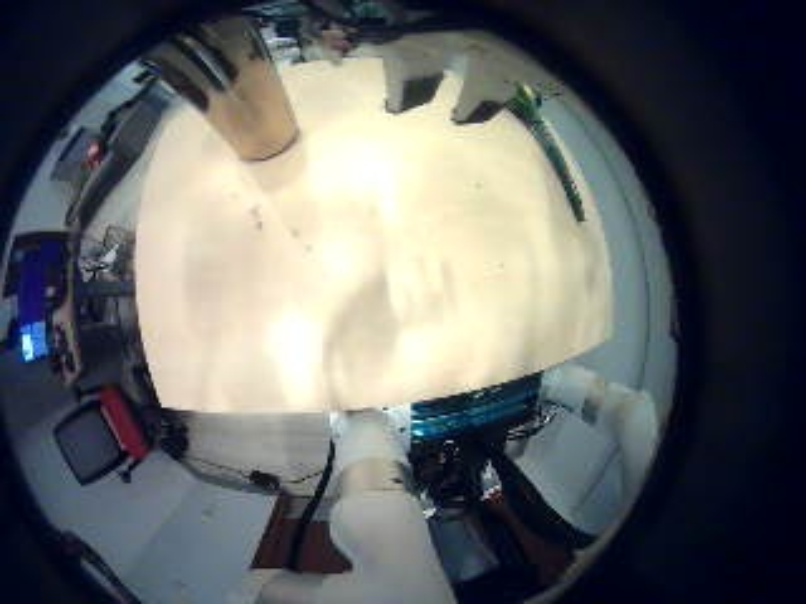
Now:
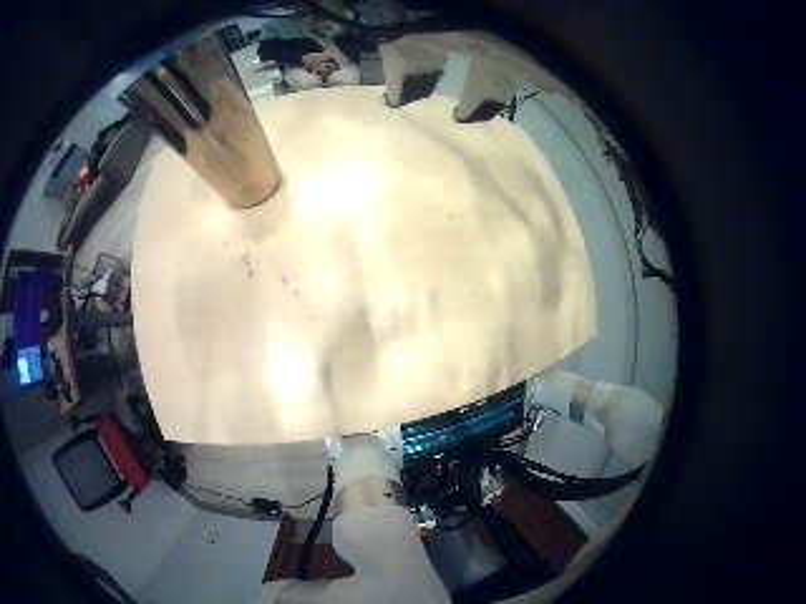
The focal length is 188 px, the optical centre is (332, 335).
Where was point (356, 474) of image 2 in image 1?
[360, 454]
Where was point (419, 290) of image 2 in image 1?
[443, 257]
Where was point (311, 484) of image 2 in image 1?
[312, 461]
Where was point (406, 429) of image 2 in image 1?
[418, 409]
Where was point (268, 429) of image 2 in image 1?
[270, 397]
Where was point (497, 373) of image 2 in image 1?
[516, 359]
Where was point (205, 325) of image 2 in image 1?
[209, 283]
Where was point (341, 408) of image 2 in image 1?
[350, 381]
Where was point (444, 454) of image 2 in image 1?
[452, 440]
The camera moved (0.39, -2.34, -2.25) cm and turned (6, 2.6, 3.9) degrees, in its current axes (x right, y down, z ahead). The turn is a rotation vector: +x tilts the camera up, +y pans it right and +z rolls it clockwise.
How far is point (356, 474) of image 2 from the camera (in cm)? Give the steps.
Same point in image 1: (360, 454)
Lens distortion: too large to triangulate
Depth ≈ 20.8 cm
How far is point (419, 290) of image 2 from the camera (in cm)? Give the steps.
Same point in image 1: (443, 257)
Lens distortion: too large to triangulate
Depth ≈ 25.3 cm
